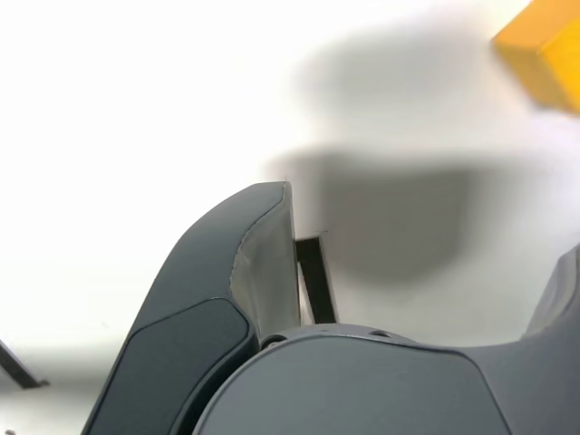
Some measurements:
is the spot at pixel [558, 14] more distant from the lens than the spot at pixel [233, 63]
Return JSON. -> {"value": false}
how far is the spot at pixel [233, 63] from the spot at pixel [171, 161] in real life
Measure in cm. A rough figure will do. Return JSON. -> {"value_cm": 6}
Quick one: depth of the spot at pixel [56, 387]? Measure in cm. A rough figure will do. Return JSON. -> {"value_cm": 31}
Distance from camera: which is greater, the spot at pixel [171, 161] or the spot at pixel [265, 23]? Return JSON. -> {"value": "spot at pixel [171, 161]"}
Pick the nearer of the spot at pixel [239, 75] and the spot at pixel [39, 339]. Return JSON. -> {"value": "spot at pixel [239, 75]"}
